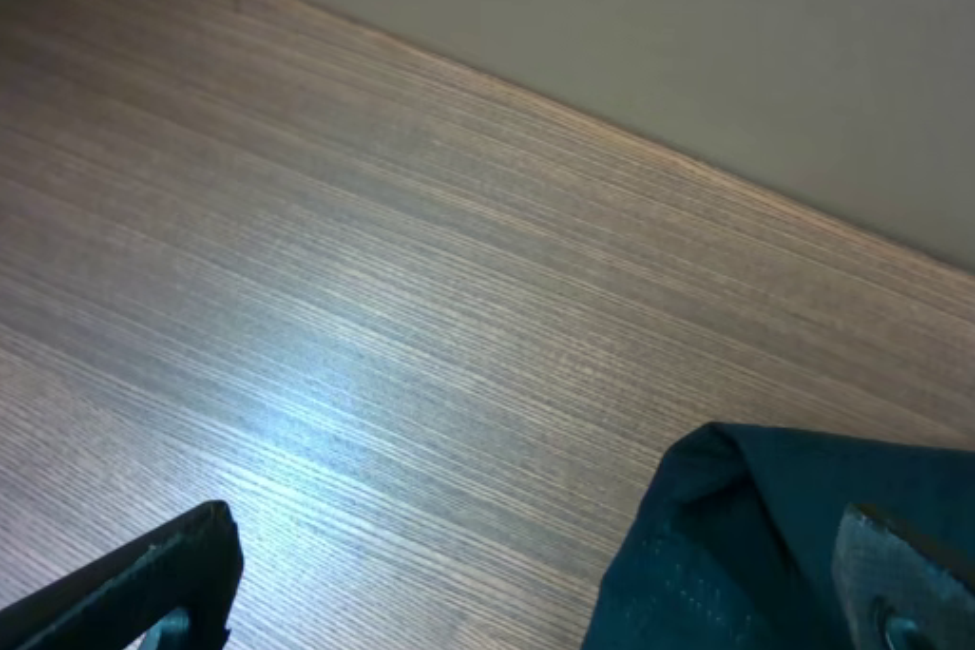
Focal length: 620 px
The black cloth seen at x=717, y=586, relative to the gripper: left side or right side?
Answer:
right
What vertical jog, in the tool frame, puts the fingertips in line with the black cloth seen at x=717, y=586 in inches? Positive means up.
Answer:
-4.5
Can you tell how far the black cloth seen at x=717, y=586 is from the camera in inches?
Answer:
8.8
